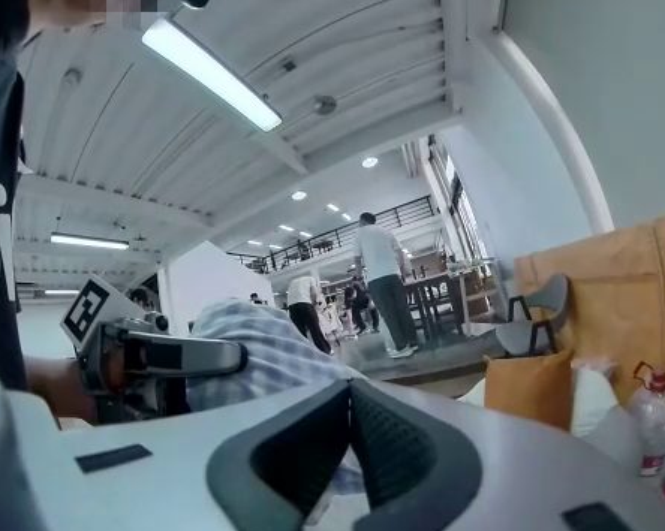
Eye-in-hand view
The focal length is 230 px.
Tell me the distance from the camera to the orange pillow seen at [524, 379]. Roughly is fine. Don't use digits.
Sixty-one centimetres.
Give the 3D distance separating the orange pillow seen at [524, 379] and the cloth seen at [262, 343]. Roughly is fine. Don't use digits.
Ninety-five centimetres.
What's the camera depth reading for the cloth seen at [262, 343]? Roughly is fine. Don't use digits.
Eighteen centimetres.
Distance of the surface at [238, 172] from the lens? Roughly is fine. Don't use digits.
Two hundred sixty-five centimetres.
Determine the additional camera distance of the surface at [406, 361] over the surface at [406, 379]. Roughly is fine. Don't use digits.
Thirty-two centimetres.
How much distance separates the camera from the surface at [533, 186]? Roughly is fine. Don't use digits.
One hundred twenty-four centimetres.
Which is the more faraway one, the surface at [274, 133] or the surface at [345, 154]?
The surface at [345, 154].
